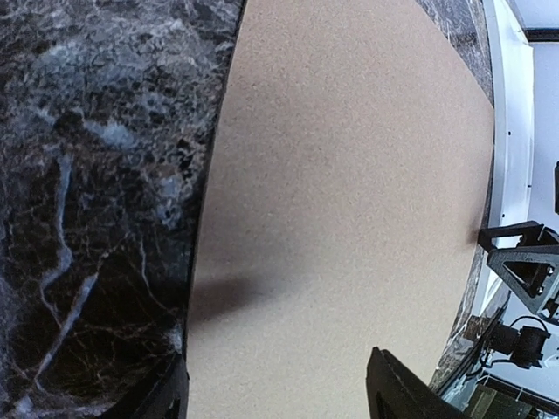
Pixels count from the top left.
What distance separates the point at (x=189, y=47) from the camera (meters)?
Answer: 0.078 meters
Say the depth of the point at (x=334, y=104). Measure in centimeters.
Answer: 11.5 centimeters
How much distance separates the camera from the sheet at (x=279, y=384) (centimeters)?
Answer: 12.9 centimeters
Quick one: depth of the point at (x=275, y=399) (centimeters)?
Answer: 12.9 centimeters
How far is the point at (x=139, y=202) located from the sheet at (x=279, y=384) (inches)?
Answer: 4.3 inches
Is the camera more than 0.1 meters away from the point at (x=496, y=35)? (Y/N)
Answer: Y
